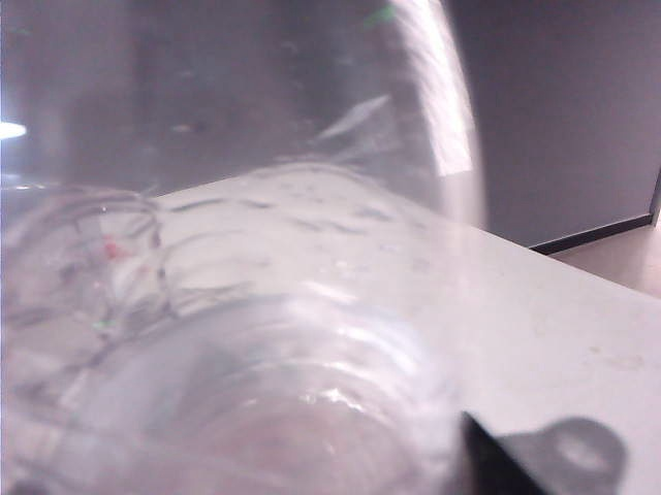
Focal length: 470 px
Query: Depth reading at pixel column 599, row 180?
A) 0.9 m
B) 1.8 m
Result: B
Query: From where the camera stands, is pixel column 589, row 390 or pixel column 500, row 197 closer?
A) pixel column 589, row 390
B) pixel column 500, row 197
Result: A
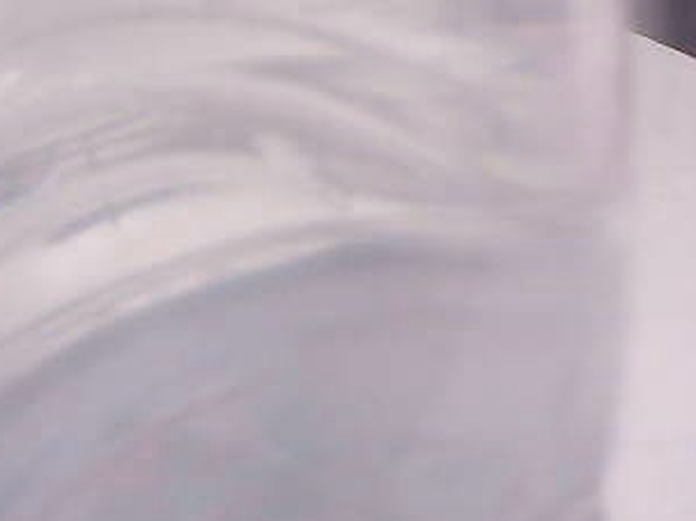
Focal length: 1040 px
Query: Depth reading at pixel column 690, row 354?
Result: 0.3 m
Query: From where the camera stands, is pixel column 648, row 219 or pixel column 568, row 320 closer?
A) pixel column 648, row 219
B) pixel column 568, row 320
Result: B
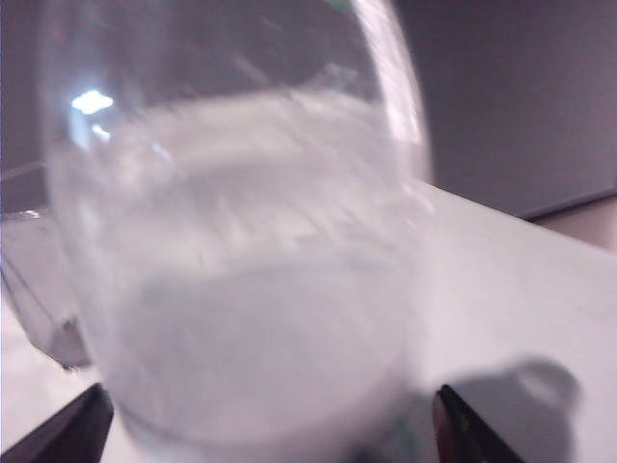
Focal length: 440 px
Query: Depth reading at pixel column 232, row 387?
A) 0.5 m
B) 0.2 m
C) 0.7 m
D) 0.3 m
Result: B
Query: From where the camera stands, is pixel column 597, row 15 or pixel column 364, row 260 closer?
A) pixel column 364, row 260
B) pixel column 597, row 15
Result: A
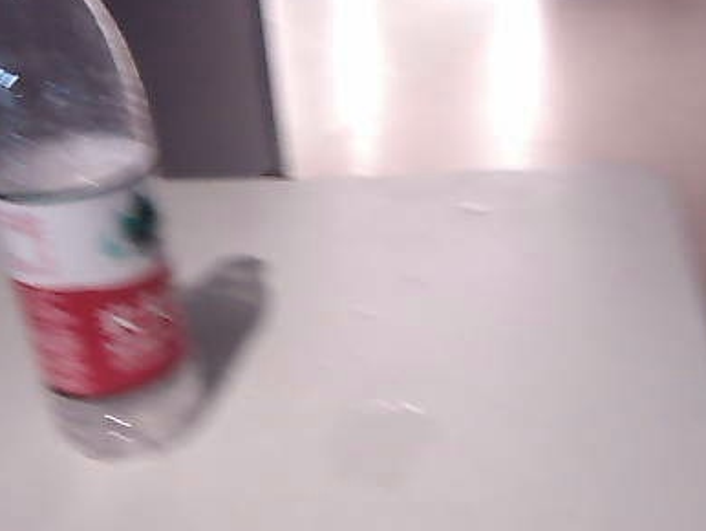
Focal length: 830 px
Query: Depth reading at pixel column 381, row 253?
A) 1.0 m
B) 0.5 m
C) 2.0 m
Result: B
Query: From where the camera stands, is pixel column 269, row 337 or pixel column 443, row 15 closer?
A) pixel column 443, row 15
B) pixel column 269, row 337
Result: B
